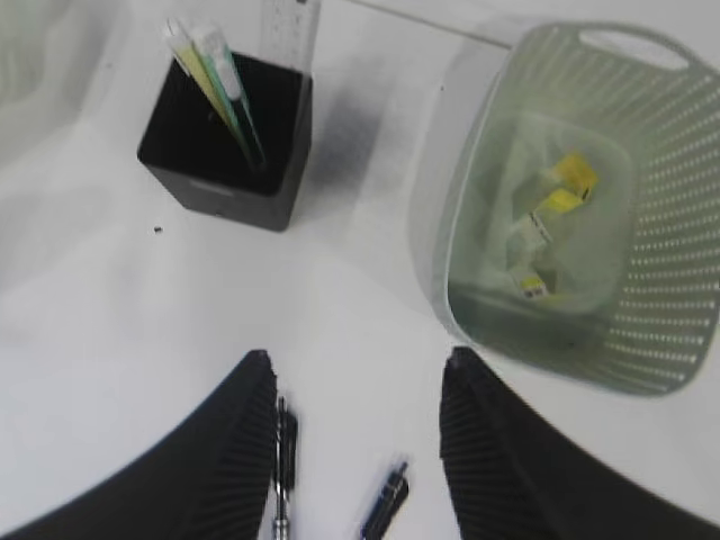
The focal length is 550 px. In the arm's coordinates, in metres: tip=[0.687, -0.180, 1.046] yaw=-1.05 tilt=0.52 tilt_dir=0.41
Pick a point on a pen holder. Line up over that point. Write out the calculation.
Pen holder: at (223, 147)
Where the gripper would land: (326, 320)
Gap right in the picture ~ -0.057 m
Gap up in the picture ~ 0.094 m
Picture right, in the arm's axes = (cos(yaw), sin(yaw)) = (cos(-1.05), sin(-1.05)) = (0.498, -0.867)
Picture up, in the arm's axes = (-sin(yaw), cos(yaw)) = (0.867, 0.498)
Move = gap right * picture right + gap up * picture up = -0.057 * (0.498, -0.867) + 0.094 * (0.867, 0.498) = (0.053, 0.096) m
New position = tip + move = (0.687, -0.180) + (0.053, 0.096) = (0.740, -0.084) m
Length of the move = sqrt(0.053**2 + 0.096**2) = 0.110 m
Lined up before moving (within 0.02 m)? 0.110 >= 0.02, so no
